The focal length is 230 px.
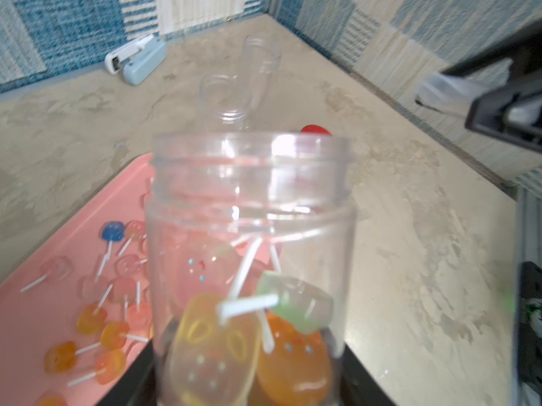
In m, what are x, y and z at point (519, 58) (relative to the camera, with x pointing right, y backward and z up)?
(0.144, -0.147, 0.080)

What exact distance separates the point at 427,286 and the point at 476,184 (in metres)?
0.280

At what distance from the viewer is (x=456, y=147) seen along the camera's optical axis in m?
0.560

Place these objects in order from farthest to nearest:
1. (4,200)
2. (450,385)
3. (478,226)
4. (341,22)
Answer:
(341,22), (478,226), (450,385), (4,200)

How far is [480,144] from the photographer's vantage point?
0.533 meters

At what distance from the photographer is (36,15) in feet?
0.899

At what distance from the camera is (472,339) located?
32.0 cm

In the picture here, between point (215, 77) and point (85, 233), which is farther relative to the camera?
point (215, 77)

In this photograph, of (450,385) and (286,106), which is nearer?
(450,385)

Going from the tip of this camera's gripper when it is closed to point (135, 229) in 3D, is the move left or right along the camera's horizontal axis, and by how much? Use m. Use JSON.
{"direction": "left", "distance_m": 0.144}

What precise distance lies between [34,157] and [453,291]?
0.571m

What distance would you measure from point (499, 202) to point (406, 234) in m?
0.262

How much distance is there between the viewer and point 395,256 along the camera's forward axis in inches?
13.56

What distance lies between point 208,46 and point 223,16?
145mm

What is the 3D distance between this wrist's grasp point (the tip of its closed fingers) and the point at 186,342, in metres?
0.056

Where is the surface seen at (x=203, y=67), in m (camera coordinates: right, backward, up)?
(-0.130, -0.415, 0.241)

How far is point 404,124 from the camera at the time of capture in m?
0.520

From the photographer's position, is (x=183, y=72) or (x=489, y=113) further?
(x=183, y=72)

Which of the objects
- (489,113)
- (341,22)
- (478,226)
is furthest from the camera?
(341,22)

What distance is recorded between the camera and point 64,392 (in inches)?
6.75

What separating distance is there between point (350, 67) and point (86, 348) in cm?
70.4

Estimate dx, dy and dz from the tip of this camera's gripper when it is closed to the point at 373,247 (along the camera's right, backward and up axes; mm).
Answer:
(151, -243, -11)

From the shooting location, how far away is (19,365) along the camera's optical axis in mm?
169

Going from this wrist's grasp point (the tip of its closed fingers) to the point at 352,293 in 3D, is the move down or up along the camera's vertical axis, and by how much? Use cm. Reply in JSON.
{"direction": "down", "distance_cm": 5.7}

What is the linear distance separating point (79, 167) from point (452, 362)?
0.501 metres

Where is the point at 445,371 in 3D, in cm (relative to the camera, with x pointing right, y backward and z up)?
(20.0, -29.0, -18.3)

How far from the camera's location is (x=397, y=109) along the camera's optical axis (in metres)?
0.570
